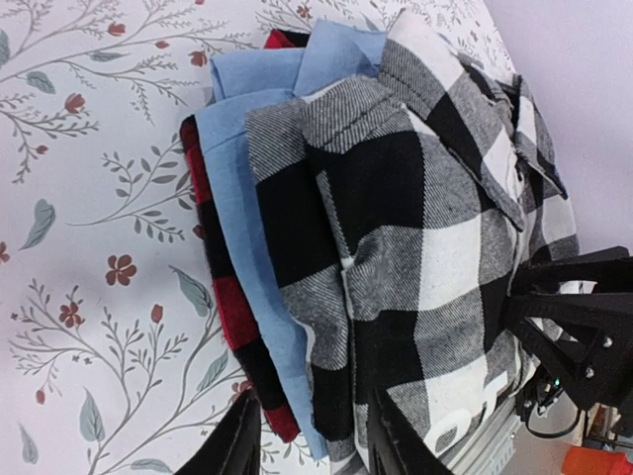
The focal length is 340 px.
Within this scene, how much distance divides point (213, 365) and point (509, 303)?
0.16 m

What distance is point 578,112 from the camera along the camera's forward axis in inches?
15.24

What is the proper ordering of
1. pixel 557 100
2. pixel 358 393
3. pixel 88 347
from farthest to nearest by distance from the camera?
pixel 557 100
pixel 88 347
pixel 358 393

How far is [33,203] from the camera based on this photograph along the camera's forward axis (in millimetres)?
128

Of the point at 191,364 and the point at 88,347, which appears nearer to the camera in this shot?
the point at 88,347

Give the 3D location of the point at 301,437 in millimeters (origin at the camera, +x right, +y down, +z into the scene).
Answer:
(-8, 134, 193)

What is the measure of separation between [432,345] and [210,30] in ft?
0.71

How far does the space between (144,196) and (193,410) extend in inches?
4.69

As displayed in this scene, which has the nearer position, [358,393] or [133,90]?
[358,393]

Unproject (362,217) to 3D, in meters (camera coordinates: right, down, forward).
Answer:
(0.017, -0.005, 0.114)

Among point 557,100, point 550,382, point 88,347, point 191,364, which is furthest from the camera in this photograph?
point 557,100

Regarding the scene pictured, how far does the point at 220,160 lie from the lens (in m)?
0.14

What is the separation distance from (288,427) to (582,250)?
1.933 feet

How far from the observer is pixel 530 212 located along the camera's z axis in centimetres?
17.3

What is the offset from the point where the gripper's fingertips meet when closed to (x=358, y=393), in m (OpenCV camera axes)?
(0.017, 0.009, 0.024)

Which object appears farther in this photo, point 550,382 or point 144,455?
point 550,382

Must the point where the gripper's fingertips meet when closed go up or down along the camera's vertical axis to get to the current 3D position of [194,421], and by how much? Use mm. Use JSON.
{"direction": "down", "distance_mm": 53}

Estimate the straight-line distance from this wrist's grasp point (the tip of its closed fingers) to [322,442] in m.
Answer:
0.09

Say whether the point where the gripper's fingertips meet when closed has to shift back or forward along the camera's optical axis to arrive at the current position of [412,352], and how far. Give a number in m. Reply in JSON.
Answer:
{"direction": "forward", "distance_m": 0.037}

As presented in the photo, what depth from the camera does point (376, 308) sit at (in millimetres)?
119

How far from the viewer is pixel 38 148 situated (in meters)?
0.13

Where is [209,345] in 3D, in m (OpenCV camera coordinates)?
(-0.057, 0.061, 0.170)

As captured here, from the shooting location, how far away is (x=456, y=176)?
123 millimetres

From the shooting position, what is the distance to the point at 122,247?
152 mm

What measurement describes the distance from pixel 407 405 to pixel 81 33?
258 millimetres

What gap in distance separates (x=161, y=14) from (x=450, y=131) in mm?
182

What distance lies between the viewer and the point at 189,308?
16.7cm
